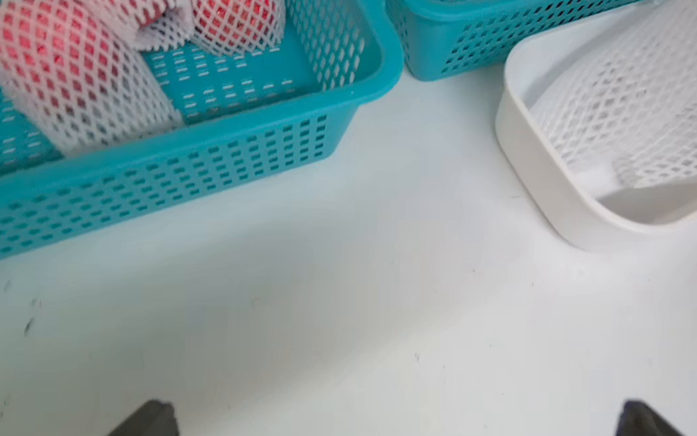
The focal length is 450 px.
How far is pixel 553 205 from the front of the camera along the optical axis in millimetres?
302

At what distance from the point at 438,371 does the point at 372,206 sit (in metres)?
0.112

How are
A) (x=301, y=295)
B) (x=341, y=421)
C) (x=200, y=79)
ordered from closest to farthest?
(x=341, y=421) → (x=301, y=295) → (x=200, y=79)

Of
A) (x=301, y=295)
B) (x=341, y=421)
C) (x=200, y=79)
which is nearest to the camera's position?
(x=341, y=421)

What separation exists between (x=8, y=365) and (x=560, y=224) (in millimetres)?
347

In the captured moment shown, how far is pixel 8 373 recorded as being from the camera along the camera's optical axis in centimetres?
27.9

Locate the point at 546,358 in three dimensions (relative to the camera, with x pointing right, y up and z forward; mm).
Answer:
(128, -83, 284)

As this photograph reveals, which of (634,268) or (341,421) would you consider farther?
(634,268)

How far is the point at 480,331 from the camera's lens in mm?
290

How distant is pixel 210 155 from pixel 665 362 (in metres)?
0.312

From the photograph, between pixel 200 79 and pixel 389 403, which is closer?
pixel 389 403

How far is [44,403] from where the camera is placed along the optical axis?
0.896 feet

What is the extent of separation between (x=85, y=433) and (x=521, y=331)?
0.256 m

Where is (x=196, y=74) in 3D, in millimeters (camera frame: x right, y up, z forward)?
(-120, 110, 367)

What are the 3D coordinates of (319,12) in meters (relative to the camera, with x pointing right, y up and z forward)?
(-0.020, 0.145, 0.326)

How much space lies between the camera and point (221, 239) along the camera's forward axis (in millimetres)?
312

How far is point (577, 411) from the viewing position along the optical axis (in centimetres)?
27.2

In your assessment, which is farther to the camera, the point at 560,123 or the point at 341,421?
the point at 560,123

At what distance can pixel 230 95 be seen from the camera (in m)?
0.359

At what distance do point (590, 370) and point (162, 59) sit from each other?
0.384 m

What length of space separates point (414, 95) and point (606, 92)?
0.489ft

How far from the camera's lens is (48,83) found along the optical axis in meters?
0.291

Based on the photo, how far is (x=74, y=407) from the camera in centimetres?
27.3
